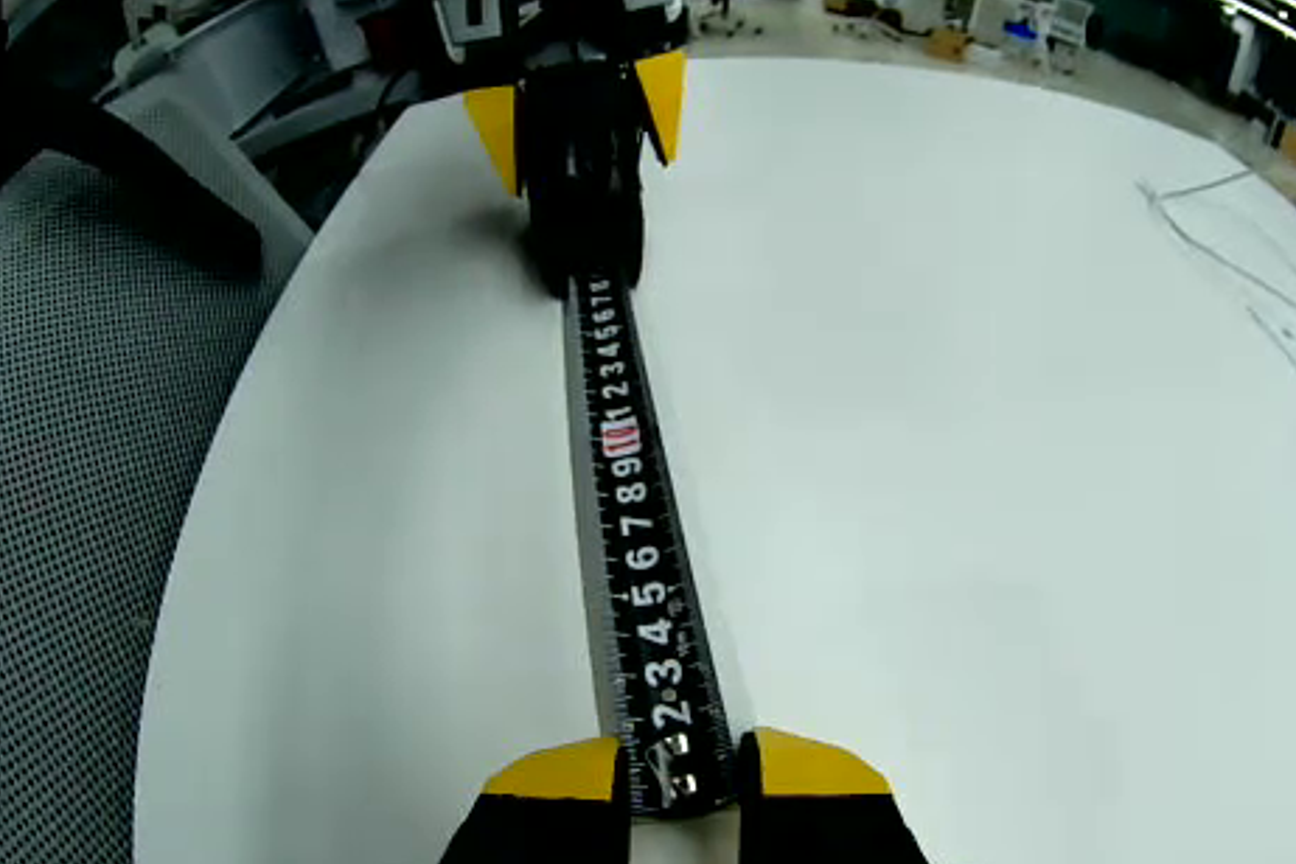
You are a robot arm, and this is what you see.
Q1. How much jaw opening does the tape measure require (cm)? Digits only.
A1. 2.7

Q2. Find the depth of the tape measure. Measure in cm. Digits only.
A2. 13.4

